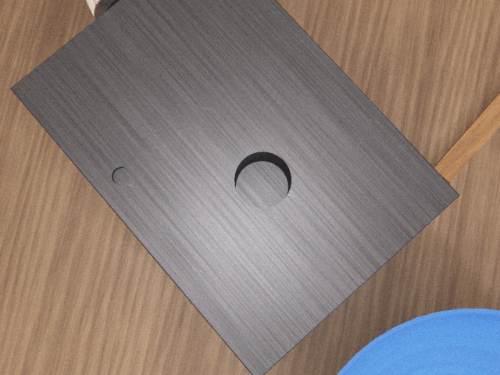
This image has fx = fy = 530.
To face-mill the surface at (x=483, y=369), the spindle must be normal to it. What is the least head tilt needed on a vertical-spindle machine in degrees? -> 35
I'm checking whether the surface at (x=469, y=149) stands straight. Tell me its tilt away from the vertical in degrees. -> 90
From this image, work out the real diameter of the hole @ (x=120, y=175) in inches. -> 0.4
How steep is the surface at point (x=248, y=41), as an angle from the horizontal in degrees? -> 0
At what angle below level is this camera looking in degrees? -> 82
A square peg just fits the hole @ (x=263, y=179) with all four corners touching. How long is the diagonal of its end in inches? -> 1.2
